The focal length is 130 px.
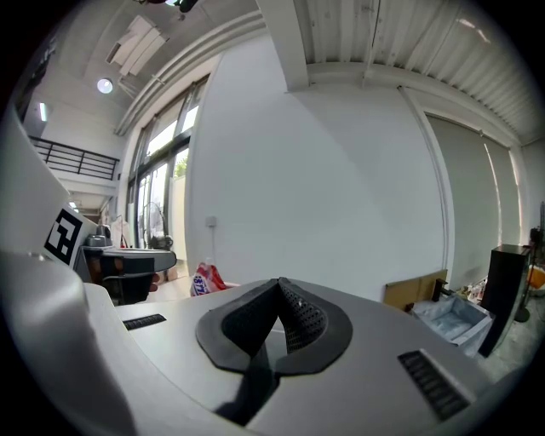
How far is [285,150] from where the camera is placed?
91.0 cm

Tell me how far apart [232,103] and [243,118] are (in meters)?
0.34

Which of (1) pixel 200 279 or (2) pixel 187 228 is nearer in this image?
(1) pixel 200 279

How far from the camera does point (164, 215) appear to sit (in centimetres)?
174.5

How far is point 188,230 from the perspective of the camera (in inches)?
44.77

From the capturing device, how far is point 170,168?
5.828 ft

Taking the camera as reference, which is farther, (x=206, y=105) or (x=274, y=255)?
(x=206, y=105)

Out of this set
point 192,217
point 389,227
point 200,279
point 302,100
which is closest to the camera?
point 200,279

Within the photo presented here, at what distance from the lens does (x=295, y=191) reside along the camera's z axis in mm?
883

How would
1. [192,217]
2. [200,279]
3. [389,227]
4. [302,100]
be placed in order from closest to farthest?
1. [200,279]
2. [389,227]
3. [302,100]
4. [192,217]

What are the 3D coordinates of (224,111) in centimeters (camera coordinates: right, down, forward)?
(-57.9, -113.6, 110.4)

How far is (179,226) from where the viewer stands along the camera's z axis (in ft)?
5.39

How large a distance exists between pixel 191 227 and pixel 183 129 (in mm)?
2022

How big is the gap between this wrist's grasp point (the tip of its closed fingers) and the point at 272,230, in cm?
81.1

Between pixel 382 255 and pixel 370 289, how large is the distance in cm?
25.3

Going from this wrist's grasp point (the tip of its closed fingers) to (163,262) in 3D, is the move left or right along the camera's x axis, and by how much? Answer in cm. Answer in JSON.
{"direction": "left", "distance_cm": 19.2}

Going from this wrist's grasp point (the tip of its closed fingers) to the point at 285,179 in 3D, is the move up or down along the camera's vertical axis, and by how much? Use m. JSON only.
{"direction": "up", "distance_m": 0.325}

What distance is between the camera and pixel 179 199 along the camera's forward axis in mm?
1691

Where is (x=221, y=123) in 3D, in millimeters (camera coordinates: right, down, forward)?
(-582, -976, 1099)

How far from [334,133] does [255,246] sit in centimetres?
104.3

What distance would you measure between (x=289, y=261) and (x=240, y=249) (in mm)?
391

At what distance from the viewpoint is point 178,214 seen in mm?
1670

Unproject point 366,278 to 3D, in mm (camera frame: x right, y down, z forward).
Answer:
(601, 414, 726)

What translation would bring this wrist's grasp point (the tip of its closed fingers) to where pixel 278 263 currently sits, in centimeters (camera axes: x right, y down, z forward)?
(0.7, 28.1, 78.8)

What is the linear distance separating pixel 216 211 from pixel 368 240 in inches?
46.70

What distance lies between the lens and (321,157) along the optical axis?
2.761ft

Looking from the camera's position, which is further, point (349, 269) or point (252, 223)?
point (252, 223)
